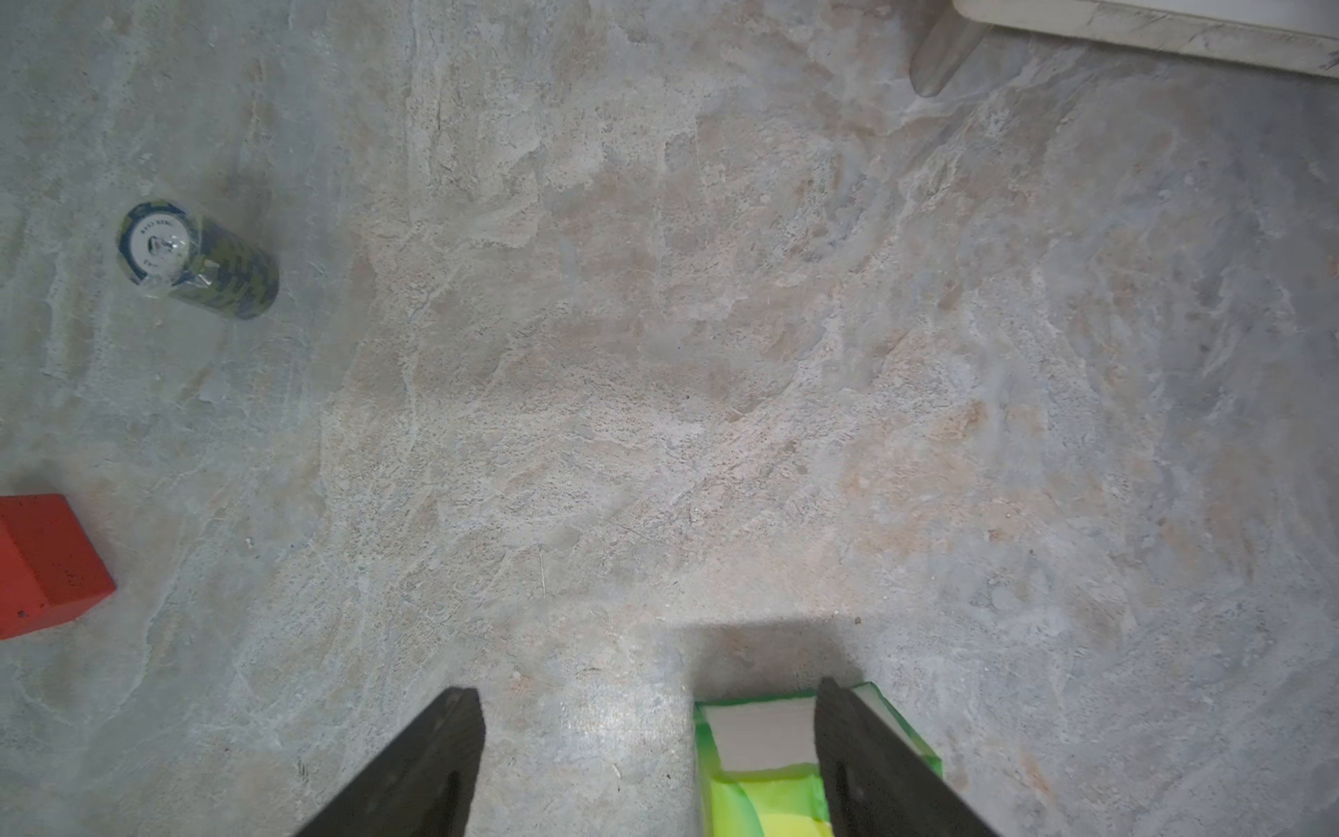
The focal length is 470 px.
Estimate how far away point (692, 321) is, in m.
0.25
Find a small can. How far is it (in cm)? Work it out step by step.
Pixel: (195, 260)
Opposite edges: (184, 301), (213, 220)
Span in pixels = √((213 − 184)² + (301 − 220)²) = 86 px
True span ≈ 3.7 cm
Depth = focal length × true span ÷ span in pixels = 470 × 3.7 ÷ 86 = 20.2 cm
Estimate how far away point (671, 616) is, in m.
0.25
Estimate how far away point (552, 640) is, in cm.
24.6
